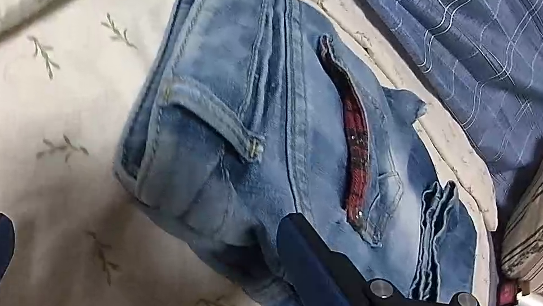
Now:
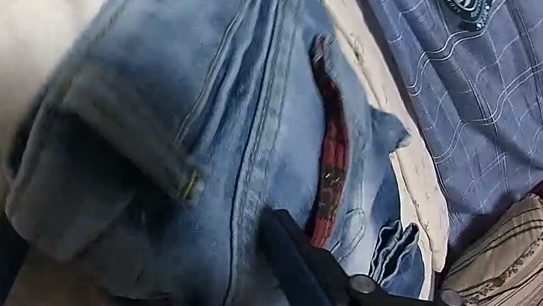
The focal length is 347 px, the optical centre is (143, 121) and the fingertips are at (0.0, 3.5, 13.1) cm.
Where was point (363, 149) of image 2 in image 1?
[383, 120]
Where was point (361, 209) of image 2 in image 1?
[395, 172]
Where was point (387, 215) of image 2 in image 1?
[425, 180]
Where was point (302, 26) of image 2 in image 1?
[306, 32]
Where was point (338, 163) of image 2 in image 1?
[358, 127]
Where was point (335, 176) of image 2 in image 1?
[359, 137]
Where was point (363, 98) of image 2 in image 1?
[375, 81]
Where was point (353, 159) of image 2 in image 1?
[373, 126]
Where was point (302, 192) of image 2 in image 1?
[336, 152]
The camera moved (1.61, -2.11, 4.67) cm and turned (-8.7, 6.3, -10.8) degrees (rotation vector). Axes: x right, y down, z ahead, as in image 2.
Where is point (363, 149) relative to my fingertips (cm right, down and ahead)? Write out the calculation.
In image 1: (383, 120)
Lens distortion: too large to triangulate
Estimated depth: about 19.4 cm
Right of the camera: about 14.4 cm
Down from the camera: about 1.9 cm
Offset = (right, down, depth) - fingertips = (14.4, 1.9, 19.4) - (0.0, 3.5, 13.1) = (14.4, -1.6, 6.3) cm
Between the fingers? no
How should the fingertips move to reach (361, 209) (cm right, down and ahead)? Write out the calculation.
In image 1: (395, 172)
Lens distortion: too large to triangulate
Estimated depth: about 19.9 cm
Right of the camera: about 15.0 cm
Down from the camera: about 6.1 cm
Offset = (right, down, depth) - fingertips = (15.0, 6.1, 19.9) - (0.0, 3.5, 13.1) = (15.0, 2.6, 6.8) cm
Between the fingers? no
